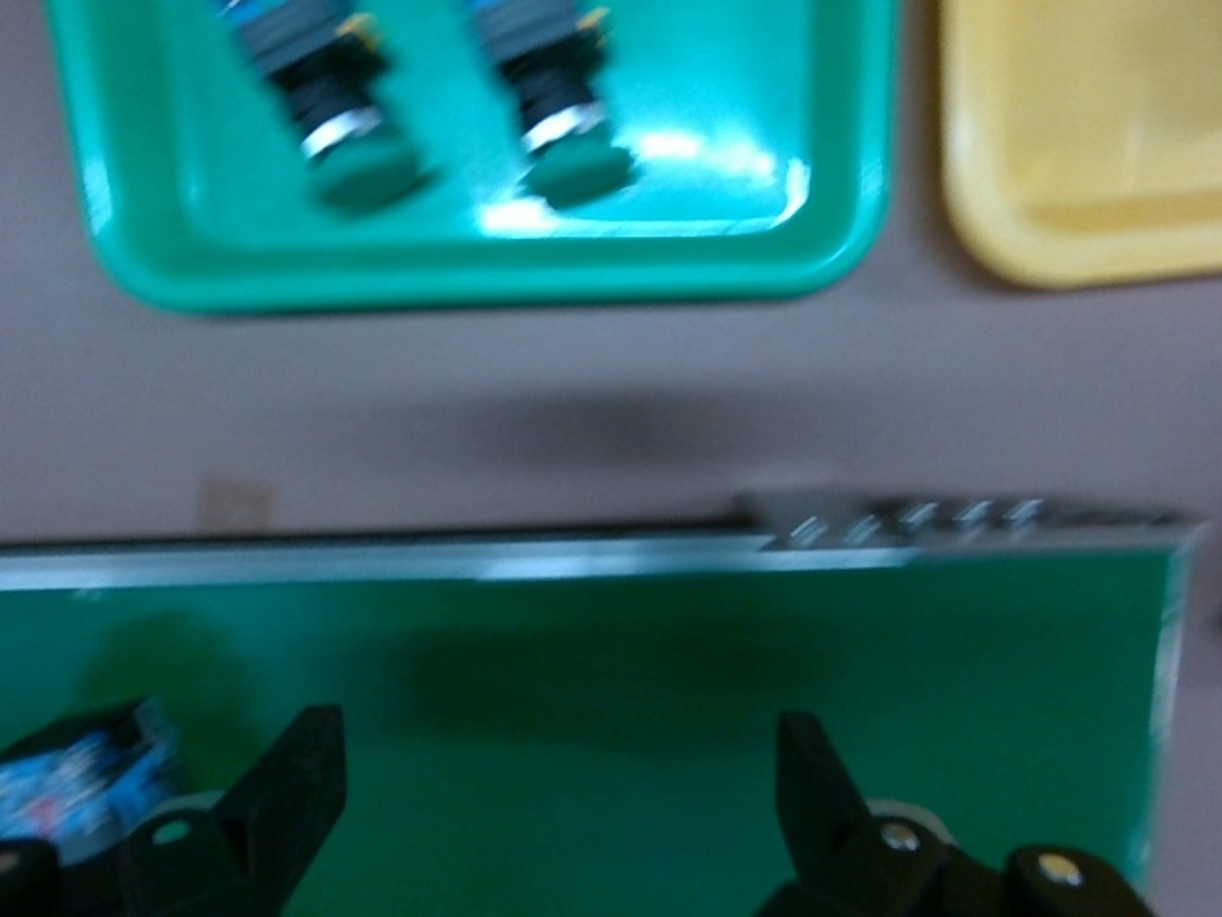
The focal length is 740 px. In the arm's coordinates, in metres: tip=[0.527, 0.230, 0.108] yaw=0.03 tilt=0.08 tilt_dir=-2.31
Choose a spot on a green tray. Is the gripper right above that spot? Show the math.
Green tray: pixel (749, 106)
Where the gripper would land: (584, 650)
Error right in the image: about 0.052 m
Error up in the image: about 0.159 m
Image right, in the arm's axes = (cos(yaw), sin(yaw)) = (cos(0.03), sin(0.03)) = (1.000, 0.030)
Image up, in the arm's axes = (-sin(yaw), cos(yaw)) = (-0.030, 1.000)
Move = error right * image right + error up * image up = 0.052 * (1.000, 0.030) + 0.159 * (-0.030, 1.000) = (0.047, 0.161) m
Target = tip + move = (0.527, 0.230) + (0.047, 0.161) = (0.574, 0.391) m
Length of the move = sqrt(0.047^2 + 0.161^2) = 0.168 m
Lined up (within 0.02 m)? 0.168 >= 0.02, so no
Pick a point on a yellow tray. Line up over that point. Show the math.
Yellow tray: pixel (1079, 104)
Where the gripper would land: (584, 650)
Error right in the image: about 0.157 m
Error up in the image: about 0.156 m
Image right, in the arm's axes = (cos(yaw), sin(yaw)) = (cos(0.03), sin(0.03)) = (1.000, 0.030)
Image up, in the arm's axes = (-sin(yaw), cos(yaw)) = (-0.030, 1.000)
Move = error right * image right + error up * image up = 0.157 * (1.000, 0.030) + 0.156 * (-0.030, 1.000) = (0.152, 0.161) m
Target = tip + move = (0.527, 0.230) + (0.152, 0.161) = (0.679, 0.391) m
Length of the move = sqrt(0.152^2 + 0.161^2) = 0.221 m
Lined up already (within 0.02 m)? 0.221 >= 0.02, so no
